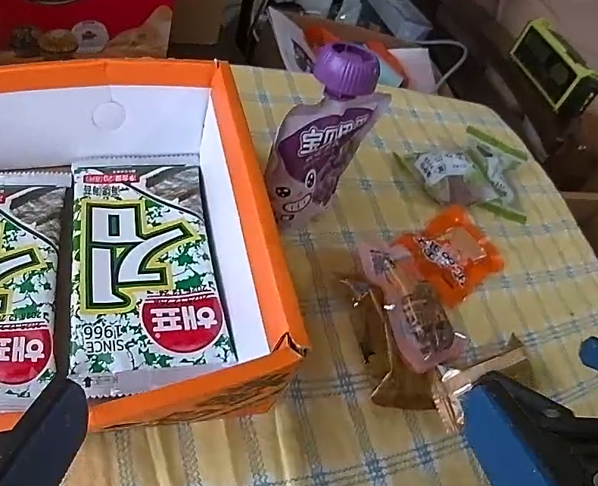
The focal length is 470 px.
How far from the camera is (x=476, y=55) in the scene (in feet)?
2.608

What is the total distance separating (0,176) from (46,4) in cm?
40.2

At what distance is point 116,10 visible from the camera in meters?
0.537

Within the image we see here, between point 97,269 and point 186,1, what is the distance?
0.585m

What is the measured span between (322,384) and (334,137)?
12.7 centimetres

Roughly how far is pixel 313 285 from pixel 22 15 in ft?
1.768

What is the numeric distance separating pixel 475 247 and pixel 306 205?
0.437ft

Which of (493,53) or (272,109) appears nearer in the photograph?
(272,109)

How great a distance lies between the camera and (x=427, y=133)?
0.406 m

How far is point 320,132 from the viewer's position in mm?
230

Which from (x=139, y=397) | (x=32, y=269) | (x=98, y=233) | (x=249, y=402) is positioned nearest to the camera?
(x=139, y=397)

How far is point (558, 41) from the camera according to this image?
23.25 inches

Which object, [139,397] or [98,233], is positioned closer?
[139,397]

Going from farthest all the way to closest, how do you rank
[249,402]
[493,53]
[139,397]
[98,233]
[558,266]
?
1. [493,53]
2. [558,266]
3. [98,233]
4. [249,402]
5. [139,397]

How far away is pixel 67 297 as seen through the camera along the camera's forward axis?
204 mm

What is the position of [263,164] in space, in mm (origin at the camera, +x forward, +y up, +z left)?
(319, 54, 24)

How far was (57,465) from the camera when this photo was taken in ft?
0.260

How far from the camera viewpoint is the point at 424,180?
1.128 feet

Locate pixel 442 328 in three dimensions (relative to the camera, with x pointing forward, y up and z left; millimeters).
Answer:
(252, -48, -81)

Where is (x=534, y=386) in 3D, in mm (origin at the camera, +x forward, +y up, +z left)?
(267, -92, -155)

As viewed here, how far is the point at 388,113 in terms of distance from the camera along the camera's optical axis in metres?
0.407

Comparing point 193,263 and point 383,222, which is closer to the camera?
point 193,263

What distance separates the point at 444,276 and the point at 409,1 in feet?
3.062
